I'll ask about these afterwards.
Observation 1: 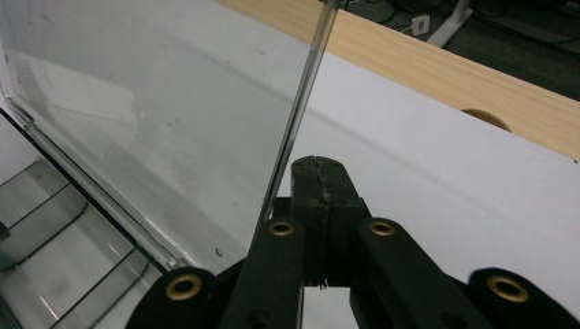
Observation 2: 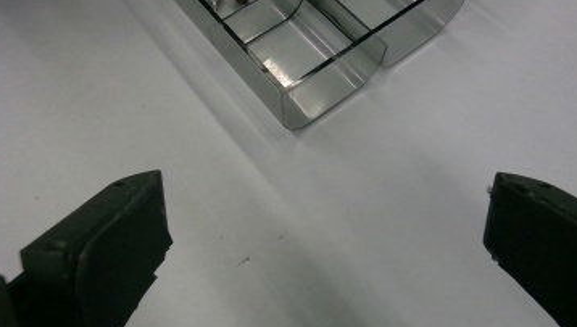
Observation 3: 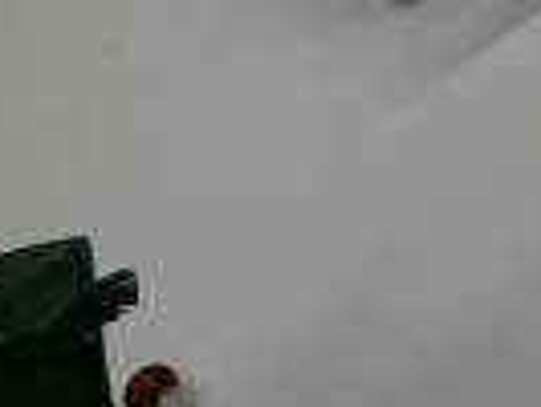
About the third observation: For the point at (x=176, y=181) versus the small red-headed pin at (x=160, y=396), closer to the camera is the small red-headed pin at (x=160, y=396).
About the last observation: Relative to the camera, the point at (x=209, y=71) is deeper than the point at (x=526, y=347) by 7.1 cm.
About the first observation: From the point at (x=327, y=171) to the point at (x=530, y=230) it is 15.2 cm.
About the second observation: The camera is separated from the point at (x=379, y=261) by 15.4 cm.
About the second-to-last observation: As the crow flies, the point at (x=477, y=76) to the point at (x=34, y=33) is 25.4 cm.
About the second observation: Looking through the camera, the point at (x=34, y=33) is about 20.6 cm away.
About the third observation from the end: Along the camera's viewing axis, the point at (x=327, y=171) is 9.8 cm out.
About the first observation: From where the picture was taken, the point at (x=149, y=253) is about 12.5 cm away.
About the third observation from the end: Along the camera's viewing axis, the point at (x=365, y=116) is 22.1 cm out.
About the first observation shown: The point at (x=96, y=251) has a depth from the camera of 16.6 cm.
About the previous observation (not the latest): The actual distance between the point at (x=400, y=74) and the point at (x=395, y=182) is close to 6.2 cm.
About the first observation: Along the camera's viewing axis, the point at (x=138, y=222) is 13.1 cm out.
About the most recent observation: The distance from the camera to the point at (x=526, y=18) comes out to 22.8 cm.
